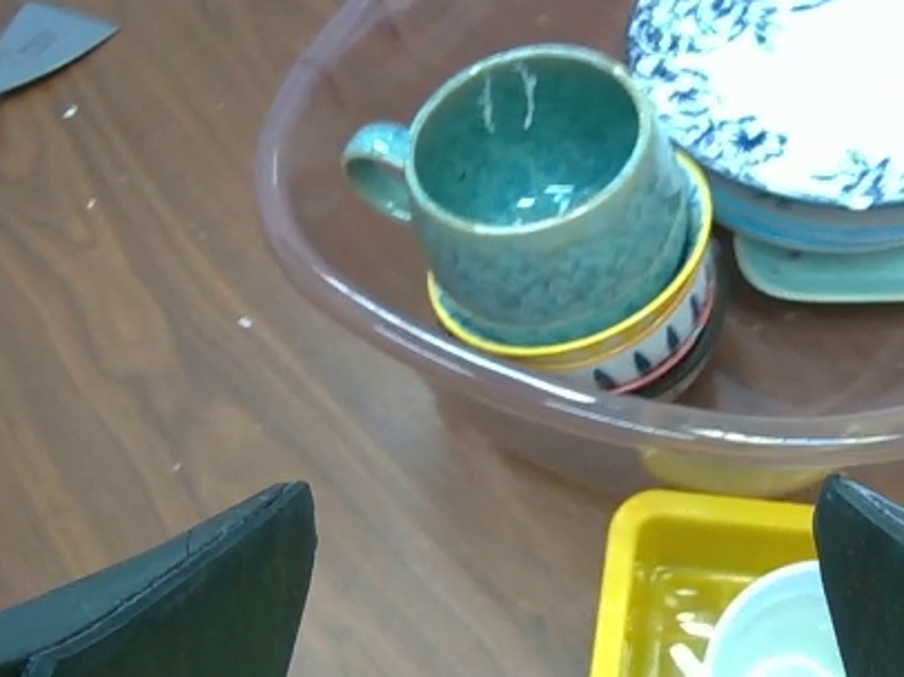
Prompt: How far must you still advance to be level with the pale mint tray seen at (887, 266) in centimetres?
Response: 23.5 cm

Prompt: Is the tool tip left of the bin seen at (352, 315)?
Response: No

Prompt: Is the pale mint tray right of the gripper or left of it?
Response: Right

Prompt: lateral delta fingertips to the yellow-rimmed bowl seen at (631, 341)
Give it in centimetres.
Response: Right 2.5 cm

Prompt: Tool tip moves 20 cm along its heading. Still short of the yellow-rimmed bowl afterwards?
Response: No

